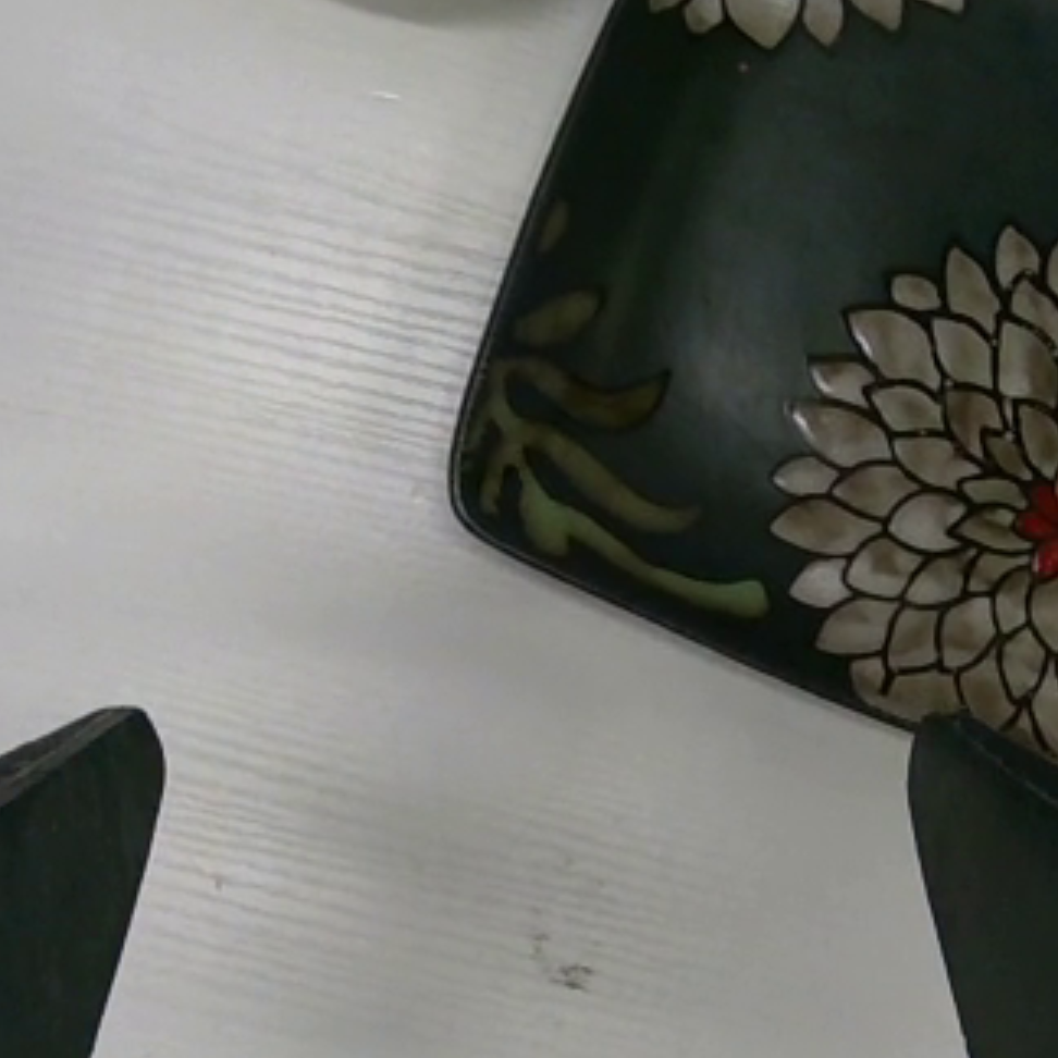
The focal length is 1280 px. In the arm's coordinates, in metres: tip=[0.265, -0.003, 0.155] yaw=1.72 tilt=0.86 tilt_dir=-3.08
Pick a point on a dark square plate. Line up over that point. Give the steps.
Dark square plate: at (1010, 194)
Going straight down, the gripper lands at: (489, 644)
Offset right in the image ≈ 0.117 m
Offset up in the image ≈ 0.103 m
Image right, in the arm's axes = (cos(yaw), sin(yaw)) = (cos(1.72), sin(1.72)) = (-0.149, 0.989)
Image up, in the arm's axes = (-sin(yaw), cos(yaw)) = (-0.989, -0.149)
Move = offset right × image right + offset up × image up = 0.117 × (-0.149, 0.989) + 0.103 × (-0.989, -0.149) = (-0.119, 0.100) m
Target = tip + move = (0.265, -0.003) + (-0.119, 0.100) = (0.146, 0.097) m
Length of the move = √((-0.119)² + 0.100²) = 0.155 m
Lined up to begin with (within 0.02 m)? 0.155 ≥ 0.02, so no
